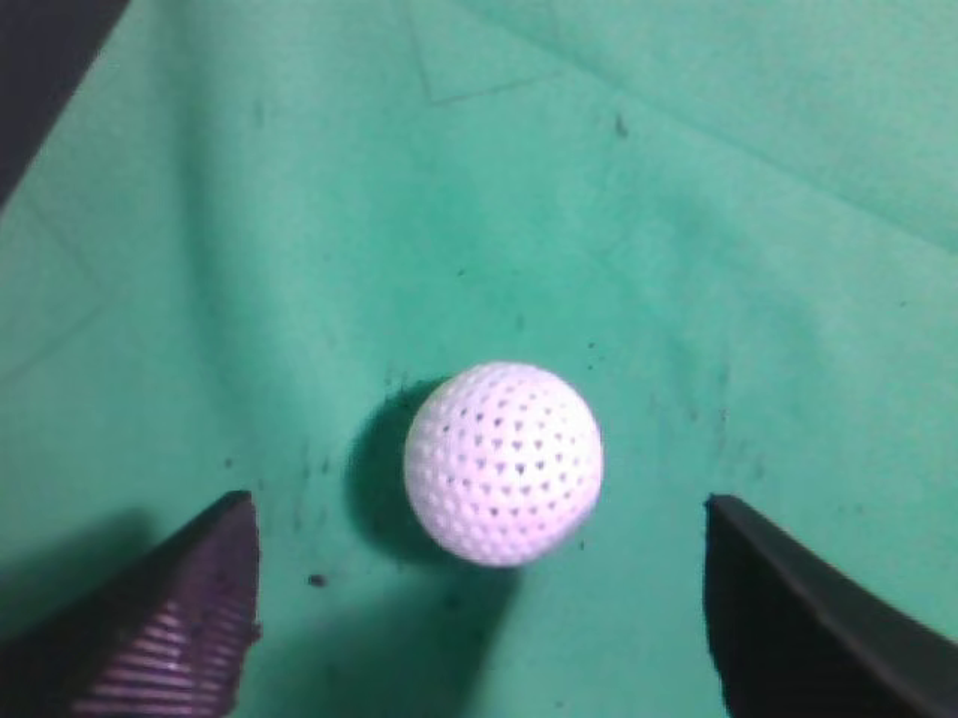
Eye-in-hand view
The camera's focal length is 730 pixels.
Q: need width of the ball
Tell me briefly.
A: Maybe 0.041 meters.
